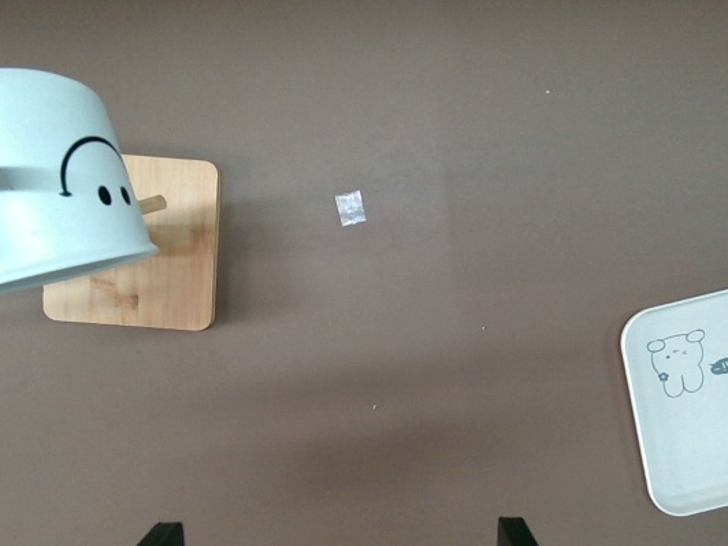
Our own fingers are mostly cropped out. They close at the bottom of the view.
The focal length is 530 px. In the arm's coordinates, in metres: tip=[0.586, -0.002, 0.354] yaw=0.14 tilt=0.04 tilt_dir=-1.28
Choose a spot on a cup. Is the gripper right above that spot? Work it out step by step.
Cup: at (39, 177)
Going straight down, the gripper lands at: (365, 349)
Gap right in the picture ≈ -0.132 m
Gap up in the picture ≈ 0.123 m
Picture right, in the arm's axes = (cos(yaw), sin(yaw)) = (cos(0.14), sin(0.14)) = (0.990, 0.140)
Picture up, in the arm's axes = (-sin(yaw), cos(yaw)) = (-0.140, 0.990)
Move = gap right · picture right + gap up · picture up = -0.132 · (0.990, 0.140) + 0.123 · (-0.140, 0.990) = (-0.148, 0.103) m
Goal = tip + move = (0.586, -0.002) + (-0.148, 0.103) = (0.438, 0.101) m
Length of the move = √((-0.148)² + 0.103²) = 0.180 m
Lined up (within 0.02 m)? 0.180 ≥ 0.02, so no
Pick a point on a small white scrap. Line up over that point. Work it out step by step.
Small white scrap: at (349, 207)
Going straight down, the gripper lands at: (365, 349)
Gap right in the picture ≈ -0.012 m
Gap up in the picture ≈ 0.138 m
Picture right, in the arm's axes = (cos(yaw), sin(yaw)) = (cos(0.14), sin(0.14)) = (0.990, 0.140)
Picture up, in the arm's axes = (-sin(yaw), cos(yaw)) = (-0.140, 0.990)
Move = gap right · picture right + gap up · picture up = -0.012 · (0.990, 0.140) + 0.138 · (-0.140, 0.990) = (-0.031, 0.135) m
Goal = tip + move = (0.586, -0.002) + (-0.031, 0.135) = (0.555, 0.133) m
Length of the move = √((-0.031)² + 0.135²) = 0.139 m
Lined up to begin with (within 0.02 m)? 0.139 ≥ 0.02, so no
